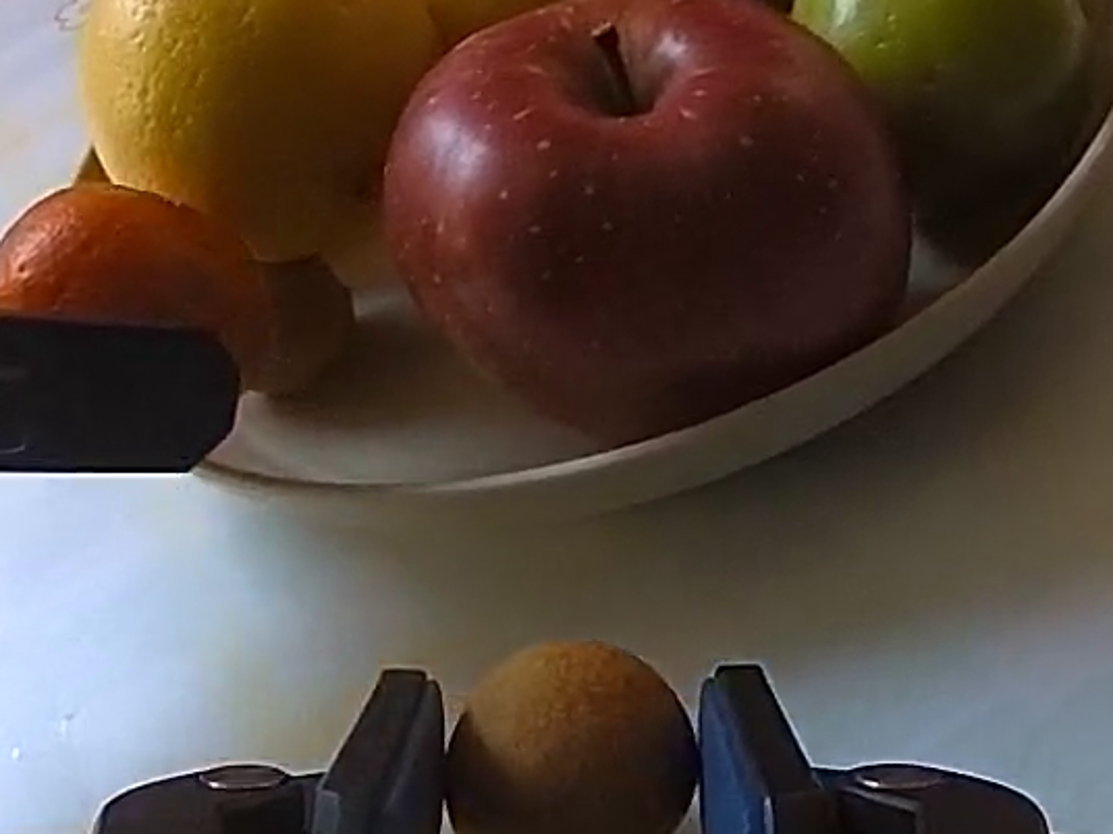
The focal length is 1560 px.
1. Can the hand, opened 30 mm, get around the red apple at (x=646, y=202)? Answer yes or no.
No.
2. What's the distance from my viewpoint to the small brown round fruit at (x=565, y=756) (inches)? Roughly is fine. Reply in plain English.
Along the camera's viewing axis, the small brown round fruit at (x=565, y=756) is 5 in out.
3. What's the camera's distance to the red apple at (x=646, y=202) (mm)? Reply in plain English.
The range from the camera to the red apple at (x=646, y=202) is 180 mm.
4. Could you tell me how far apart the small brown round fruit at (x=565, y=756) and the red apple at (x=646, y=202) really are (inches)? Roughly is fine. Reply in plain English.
The real-world distance between the small brown round fruit at (x=565, y=756) and the red apple at (x=646, y=202) is approximately 3 in.
